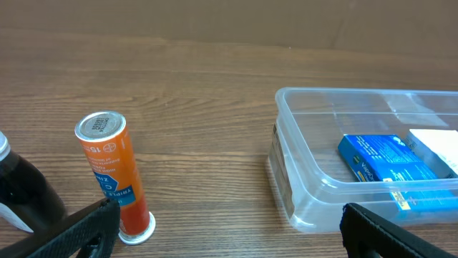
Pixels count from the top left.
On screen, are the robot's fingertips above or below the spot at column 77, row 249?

above

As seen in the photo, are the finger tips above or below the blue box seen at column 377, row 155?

below

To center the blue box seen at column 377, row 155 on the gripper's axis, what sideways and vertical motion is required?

right by 18.1 cm, down by 8.0 cm

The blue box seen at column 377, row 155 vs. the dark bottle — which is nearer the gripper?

dark bottle

